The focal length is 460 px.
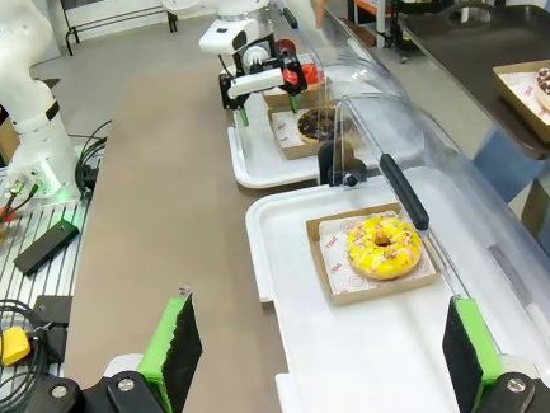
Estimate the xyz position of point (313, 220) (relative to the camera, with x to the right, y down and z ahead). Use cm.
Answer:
(5.0, 1.8, 60.1)

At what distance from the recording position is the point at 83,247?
658 millimetres

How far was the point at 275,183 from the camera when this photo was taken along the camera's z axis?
68.7cm

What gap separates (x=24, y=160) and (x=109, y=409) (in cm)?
100.3

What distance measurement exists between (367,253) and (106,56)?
12.017ft

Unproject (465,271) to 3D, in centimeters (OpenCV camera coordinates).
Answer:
(23.6, 8.3, 53.8)

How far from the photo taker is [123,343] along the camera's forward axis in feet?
1.717

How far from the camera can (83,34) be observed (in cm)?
392.2

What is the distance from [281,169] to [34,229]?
57.4cm

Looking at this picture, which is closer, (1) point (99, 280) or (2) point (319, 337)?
(2) point (319, 337)

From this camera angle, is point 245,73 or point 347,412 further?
point 245,73

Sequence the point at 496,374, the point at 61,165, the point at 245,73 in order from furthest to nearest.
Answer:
1. the point at 61,165
2. the point at 245,73
3. the point at 496,374

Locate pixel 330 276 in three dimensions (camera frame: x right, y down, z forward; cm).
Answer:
(6.8, 8.7, 56.3)

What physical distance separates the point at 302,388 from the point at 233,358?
87 millimetres

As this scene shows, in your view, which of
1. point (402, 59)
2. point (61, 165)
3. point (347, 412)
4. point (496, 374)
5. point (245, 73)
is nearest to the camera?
point (496, 374)

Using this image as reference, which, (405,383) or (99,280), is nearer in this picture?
(405,383)

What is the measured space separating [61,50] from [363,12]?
281.3 centimetres

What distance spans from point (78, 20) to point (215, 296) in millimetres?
4152

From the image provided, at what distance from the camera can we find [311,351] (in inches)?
19.20

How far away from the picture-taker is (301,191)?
66.3cm

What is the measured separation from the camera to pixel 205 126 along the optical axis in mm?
878

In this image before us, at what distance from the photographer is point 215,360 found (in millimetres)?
497

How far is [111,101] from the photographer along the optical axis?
291.2cm
